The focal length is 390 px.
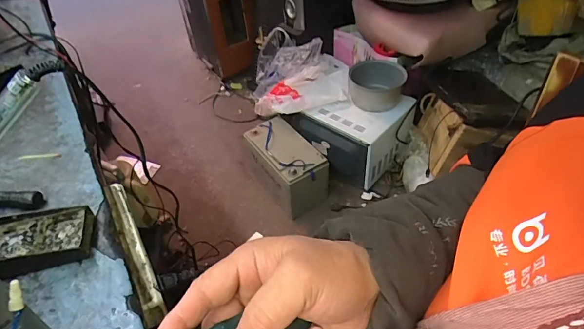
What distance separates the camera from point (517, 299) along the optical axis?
0.210m

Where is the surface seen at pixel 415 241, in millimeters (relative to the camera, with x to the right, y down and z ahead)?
(90, 56, 284)

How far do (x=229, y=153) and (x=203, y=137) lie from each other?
198 millimetres

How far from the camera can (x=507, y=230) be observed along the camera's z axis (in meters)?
0.249

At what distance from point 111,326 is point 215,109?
1757mm

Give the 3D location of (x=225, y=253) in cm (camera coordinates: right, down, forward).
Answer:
(-23.4, 31.1, 136.2)

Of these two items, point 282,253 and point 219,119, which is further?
point 219,119

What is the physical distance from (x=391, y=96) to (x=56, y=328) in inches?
54.25

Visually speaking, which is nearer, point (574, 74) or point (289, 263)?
point (289, 263)

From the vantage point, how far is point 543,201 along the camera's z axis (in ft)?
0.788

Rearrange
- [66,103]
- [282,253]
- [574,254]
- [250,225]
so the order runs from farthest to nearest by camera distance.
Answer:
1. [250,225]
2. [66,103]
3. [282,253]
4. [574,254]

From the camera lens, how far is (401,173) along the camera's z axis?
1549 millimetres

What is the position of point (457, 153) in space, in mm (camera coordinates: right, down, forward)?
(573, -38, 1343)

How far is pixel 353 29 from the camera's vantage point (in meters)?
1.973

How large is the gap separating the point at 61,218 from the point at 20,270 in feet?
0.235

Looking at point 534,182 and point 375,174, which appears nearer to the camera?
point 534,182

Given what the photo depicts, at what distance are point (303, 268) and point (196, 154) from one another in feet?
5.418

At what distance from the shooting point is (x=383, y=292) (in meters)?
0.265

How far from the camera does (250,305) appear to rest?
0.786 ft

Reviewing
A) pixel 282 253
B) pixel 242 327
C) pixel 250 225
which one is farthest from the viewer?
pixel 250 225

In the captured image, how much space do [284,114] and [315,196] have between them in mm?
361

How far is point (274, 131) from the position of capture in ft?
5.034

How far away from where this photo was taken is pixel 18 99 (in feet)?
1.130
